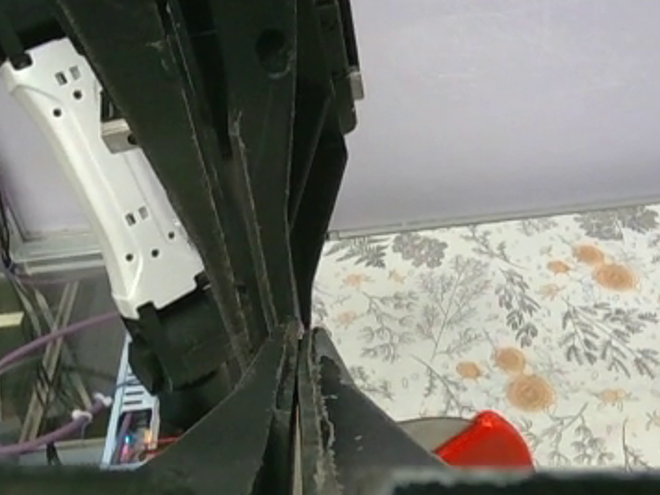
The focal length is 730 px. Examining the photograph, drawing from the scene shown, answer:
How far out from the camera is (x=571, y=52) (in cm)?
77.6

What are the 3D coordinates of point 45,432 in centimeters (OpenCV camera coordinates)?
(-25.3, 16.5, 63.3)

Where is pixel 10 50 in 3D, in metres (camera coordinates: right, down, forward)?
(-0.203, -0.125, 0.452)

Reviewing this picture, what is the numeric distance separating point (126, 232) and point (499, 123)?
0.477 metres

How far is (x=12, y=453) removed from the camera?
23.81 inches

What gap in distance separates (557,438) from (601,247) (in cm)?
25.8

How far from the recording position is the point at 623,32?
2.517 feet

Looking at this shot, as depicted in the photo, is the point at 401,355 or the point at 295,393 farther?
the point at 401,355

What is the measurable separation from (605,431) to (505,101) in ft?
1.242

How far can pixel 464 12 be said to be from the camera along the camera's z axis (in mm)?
741

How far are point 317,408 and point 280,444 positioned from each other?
0.042 ft

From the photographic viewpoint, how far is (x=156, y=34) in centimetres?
15.2

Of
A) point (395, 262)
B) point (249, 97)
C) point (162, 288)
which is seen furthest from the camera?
point (395, 262)

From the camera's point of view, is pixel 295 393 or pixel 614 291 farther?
pixel 614 291

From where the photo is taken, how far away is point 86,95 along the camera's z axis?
481 millimetres

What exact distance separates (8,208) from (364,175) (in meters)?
0.418

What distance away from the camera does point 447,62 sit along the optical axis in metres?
0.773

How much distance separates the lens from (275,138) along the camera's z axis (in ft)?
0.528

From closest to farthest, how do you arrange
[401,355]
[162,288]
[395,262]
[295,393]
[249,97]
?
[295,393]
[249,97]
[162,288]
[401,355]
[395,262]

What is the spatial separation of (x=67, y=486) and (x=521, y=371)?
2.114ft

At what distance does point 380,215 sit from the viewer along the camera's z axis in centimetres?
88.8

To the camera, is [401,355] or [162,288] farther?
[401,355]

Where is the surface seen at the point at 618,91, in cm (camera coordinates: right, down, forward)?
(31.7, -17.2, 80.8)
